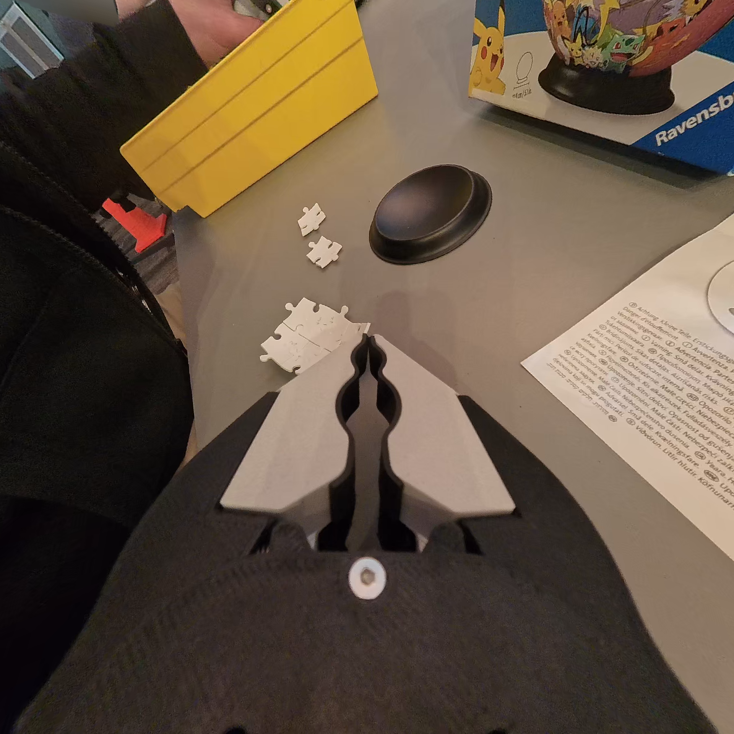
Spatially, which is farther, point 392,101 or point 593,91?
point 392,101

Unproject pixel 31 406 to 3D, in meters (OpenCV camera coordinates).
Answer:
(-0.178, 0.021, 0.164)

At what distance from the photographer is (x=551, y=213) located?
18.4 centimetres

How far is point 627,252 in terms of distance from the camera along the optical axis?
155 mm

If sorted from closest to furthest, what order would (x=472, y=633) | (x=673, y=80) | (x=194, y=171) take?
1. (x=472, y=633)
2. (x=673, y=80)
3. (x=194, y=171)

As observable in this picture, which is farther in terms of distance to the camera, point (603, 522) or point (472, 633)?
point (603, 522)

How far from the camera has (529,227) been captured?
18.7 cm

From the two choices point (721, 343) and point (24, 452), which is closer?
point (721, 343)

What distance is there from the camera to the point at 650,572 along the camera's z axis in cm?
10.4

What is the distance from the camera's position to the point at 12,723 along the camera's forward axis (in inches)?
6.04

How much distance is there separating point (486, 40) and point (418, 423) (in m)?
0.280

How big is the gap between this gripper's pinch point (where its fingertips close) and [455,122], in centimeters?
23.8

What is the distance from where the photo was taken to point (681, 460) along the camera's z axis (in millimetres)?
113

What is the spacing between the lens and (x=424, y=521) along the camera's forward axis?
0.069 meters

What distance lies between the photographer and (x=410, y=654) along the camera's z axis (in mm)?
42

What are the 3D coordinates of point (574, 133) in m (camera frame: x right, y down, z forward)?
(0.136, -0.153, 0.202)

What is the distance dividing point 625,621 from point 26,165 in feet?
1.124

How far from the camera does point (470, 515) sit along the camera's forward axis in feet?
0.207

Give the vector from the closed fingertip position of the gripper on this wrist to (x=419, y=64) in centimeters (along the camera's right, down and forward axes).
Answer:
(5.7, -32.0, 18.9)

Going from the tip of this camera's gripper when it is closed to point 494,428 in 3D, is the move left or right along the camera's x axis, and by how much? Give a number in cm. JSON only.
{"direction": "right", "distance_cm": 3.4}

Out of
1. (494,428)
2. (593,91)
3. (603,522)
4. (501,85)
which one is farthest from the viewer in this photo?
(501,85)

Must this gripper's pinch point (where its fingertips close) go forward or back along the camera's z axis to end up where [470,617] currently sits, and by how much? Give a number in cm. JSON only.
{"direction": "back", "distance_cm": 10.7}

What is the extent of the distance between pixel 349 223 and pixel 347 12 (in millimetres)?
203

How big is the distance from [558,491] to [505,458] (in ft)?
0.040

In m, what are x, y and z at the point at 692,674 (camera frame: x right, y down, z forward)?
(0.097, 0.092, 0.092)

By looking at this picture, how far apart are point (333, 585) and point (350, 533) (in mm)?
114
